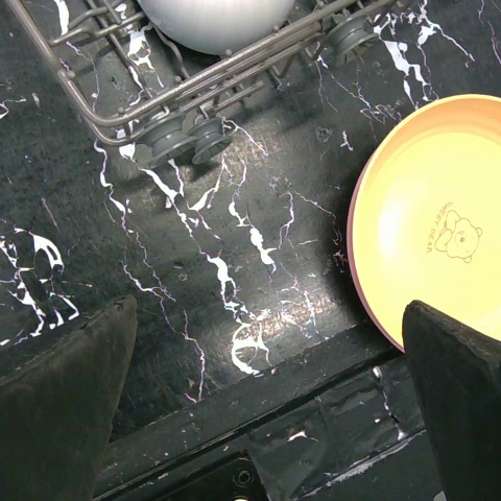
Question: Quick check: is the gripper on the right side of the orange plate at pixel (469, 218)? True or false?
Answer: False

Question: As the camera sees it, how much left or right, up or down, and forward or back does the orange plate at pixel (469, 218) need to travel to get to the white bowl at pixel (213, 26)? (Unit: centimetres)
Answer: 18.9 centimetres left / 11.3 centimetres up / 7.0 centimetres back

